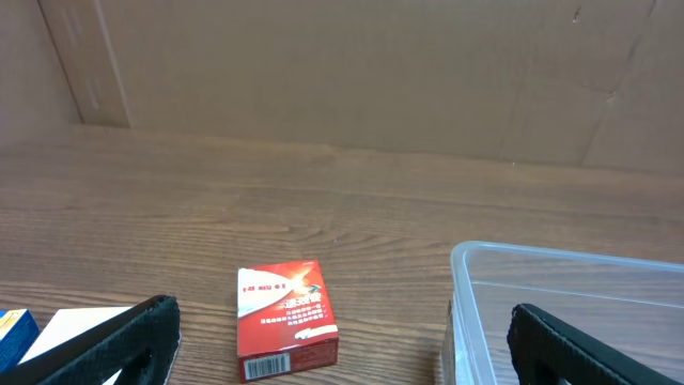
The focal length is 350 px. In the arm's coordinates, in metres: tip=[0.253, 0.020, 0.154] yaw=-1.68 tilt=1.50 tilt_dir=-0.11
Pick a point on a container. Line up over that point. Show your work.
Container: pixel (613, 294)
Spot straight below the gripper: below the picture
Gap right in the picture ≈ 0.199 m
Gap up in the picture ≈ 0.109 m
Picture right, in the arm's axes = (cos(yaw), sin(yaw)) = (cos(-1.68), sin(-1.68)) = (-0.109, -0.994)
Picture up, in the arm's axes = (-sin(yaw), cos(yaw)) = (0.994, -0.109)
Move = gap right × picture right + gap up × picture up = 0.199 × (-0.109, -0.994) + 0.109 × (0.994, -0.109) = (0.087, -0.210) m
Goal = tip + move = (0.253, 0.020) + (0.087, -0.210) = (0.340, -0.190) m
Distance to move = √(0.087² + (-0.210)²) = 0.227 m
Already lined up (within 0.02 m)? 0.227 ≥ 0.02, so no
